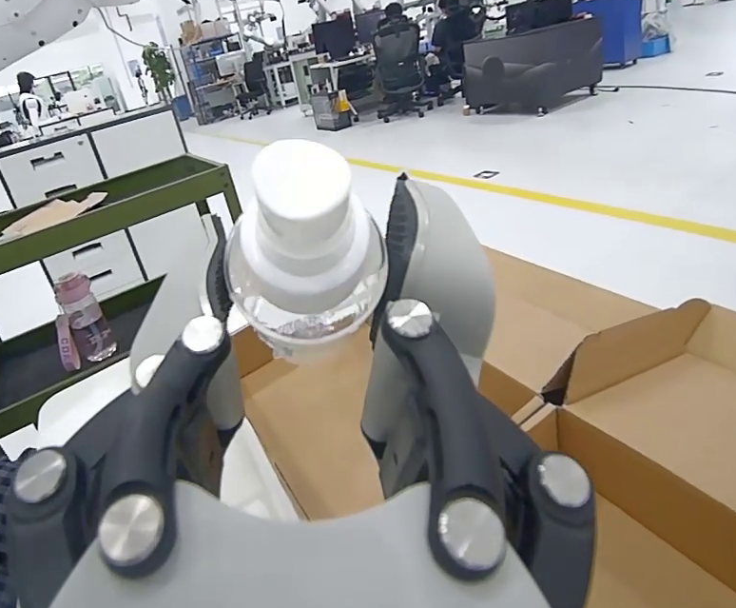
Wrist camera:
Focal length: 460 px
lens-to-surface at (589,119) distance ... 3.34m
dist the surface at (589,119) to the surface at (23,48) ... 3.72m
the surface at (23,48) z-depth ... 0.45m
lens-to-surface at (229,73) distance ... 5.63m
